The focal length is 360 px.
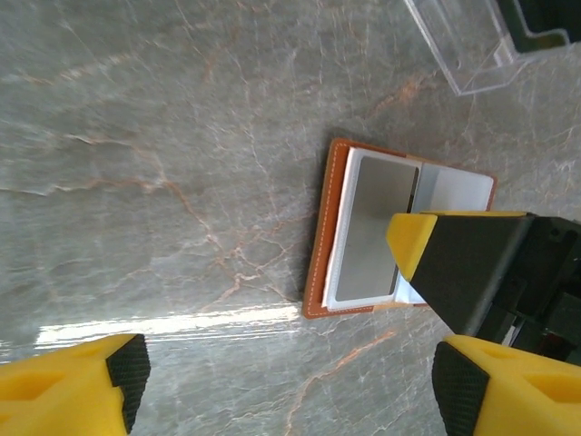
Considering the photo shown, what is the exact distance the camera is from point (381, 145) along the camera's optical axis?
0.720 ft

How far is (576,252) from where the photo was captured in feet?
0.448

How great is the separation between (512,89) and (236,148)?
22.1 cm

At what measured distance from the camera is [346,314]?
0.237m

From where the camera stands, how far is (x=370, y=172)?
205 millimetres

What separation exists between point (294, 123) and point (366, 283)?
0.107 m

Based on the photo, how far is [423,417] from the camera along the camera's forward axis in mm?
305

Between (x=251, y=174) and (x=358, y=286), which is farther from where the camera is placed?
(x=358, y=286)

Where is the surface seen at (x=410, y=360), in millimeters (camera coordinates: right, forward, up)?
(98, 279, -111)

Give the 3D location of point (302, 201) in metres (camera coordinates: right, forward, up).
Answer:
(0.009, 0.202, 0.010)

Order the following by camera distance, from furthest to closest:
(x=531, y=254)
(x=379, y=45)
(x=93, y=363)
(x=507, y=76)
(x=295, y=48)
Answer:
(x=507, y=76) → (x=379, y=45) → (x=295, y=48) → (x=531, y=254) → (x=93, y=363)

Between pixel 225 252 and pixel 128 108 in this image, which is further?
pixel 225 252

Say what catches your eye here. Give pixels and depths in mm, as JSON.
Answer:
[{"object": "marble table", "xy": [136, 136], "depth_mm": 156}]

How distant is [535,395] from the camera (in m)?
0.062

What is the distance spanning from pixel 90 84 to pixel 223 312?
0.413 ft

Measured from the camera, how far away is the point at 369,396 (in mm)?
266

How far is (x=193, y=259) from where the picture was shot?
0.593 feet

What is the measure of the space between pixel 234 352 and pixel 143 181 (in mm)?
109
